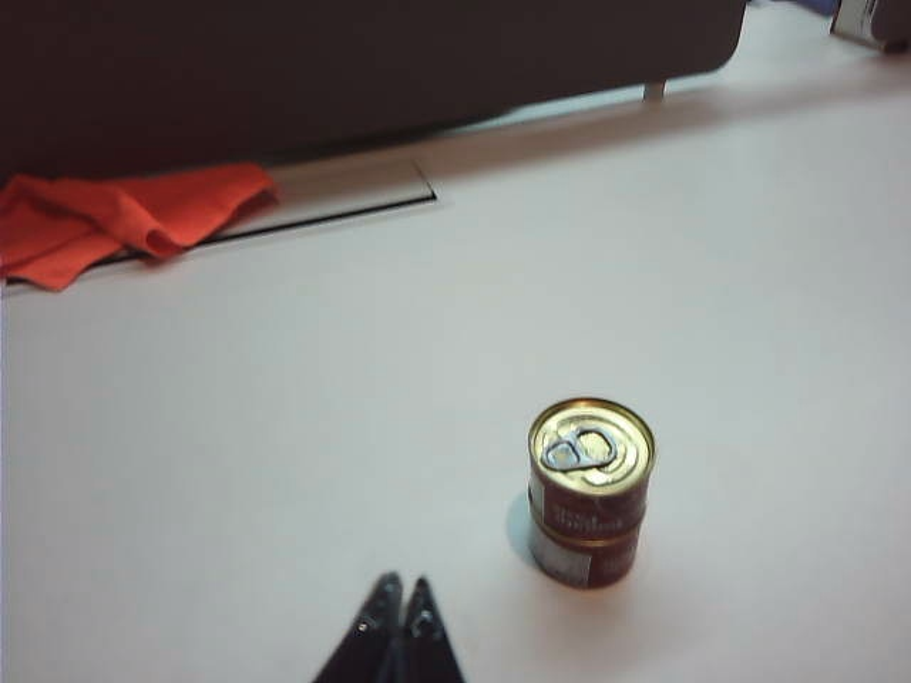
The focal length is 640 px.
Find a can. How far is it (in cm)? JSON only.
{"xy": [590, 444], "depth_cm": 28.2}
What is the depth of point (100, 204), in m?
0.578
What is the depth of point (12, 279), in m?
0.550
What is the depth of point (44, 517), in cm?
35.5
